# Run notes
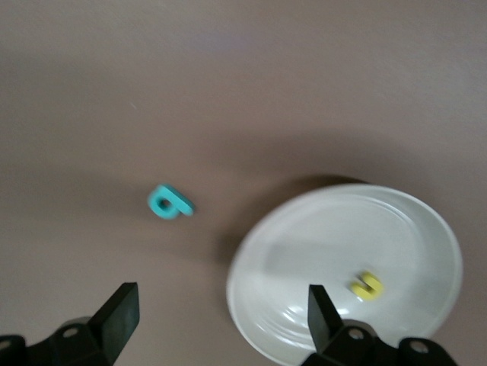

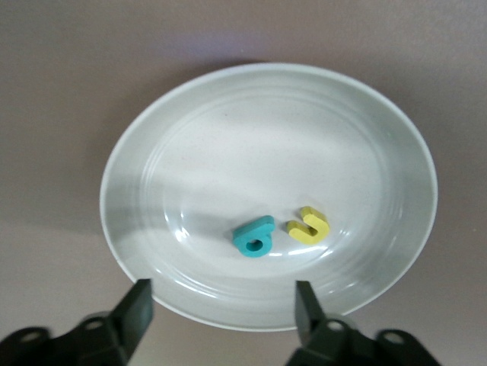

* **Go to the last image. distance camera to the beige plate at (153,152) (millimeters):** 166
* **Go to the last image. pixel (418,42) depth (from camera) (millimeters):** 146
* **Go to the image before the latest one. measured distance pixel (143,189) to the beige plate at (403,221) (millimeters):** 219
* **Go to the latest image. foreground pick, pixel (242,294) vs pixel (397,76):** pixel (397,76)
